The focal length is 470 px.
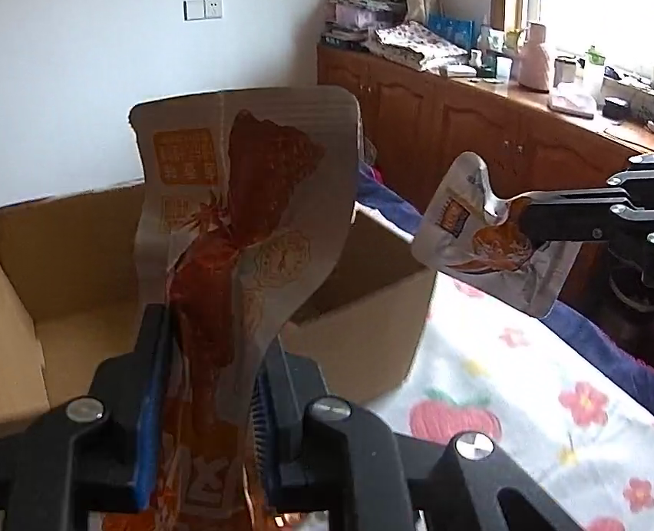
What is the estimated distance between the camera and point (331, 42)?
6.732 feet

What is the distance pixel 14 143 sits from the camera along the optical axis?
155.3 cm

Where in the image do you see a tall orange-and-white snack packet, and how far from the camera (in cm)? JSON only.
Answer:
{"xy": [255, 193], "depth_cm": 9.9}

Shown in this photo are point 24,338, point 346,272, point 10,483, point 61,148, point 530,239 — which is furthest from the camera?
point 61,148

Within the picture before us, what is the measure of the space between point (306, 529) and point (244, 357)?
0.728ft

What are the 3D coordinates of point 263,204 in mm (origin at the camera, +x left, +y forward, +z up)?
(13, 99, 13)

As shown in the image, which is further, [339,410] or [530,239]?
[530,239]

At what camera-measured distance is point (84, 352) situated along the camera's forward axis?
0.38 m

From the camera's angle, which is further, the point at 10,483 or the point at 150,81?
the point at 150,81

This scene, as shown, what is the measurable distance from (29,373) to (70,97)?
66.71 inches

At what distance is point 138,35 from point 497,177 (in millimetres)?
1489

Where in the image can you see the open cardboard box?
(9, 301)

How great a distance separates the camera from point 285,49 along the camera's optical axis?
2.05 metres

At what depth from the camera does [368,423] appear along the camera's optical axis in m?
0.08

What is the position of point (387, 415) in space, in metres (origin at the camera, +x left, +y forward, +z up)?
(-0.052, 0.367, -0.120)

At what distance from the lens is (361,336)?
12.09 inches

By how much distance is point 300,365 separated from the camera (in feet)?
0.33

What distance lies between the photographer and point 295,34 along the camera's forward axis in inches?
80.16

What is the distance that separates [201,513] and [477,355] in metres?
0.38
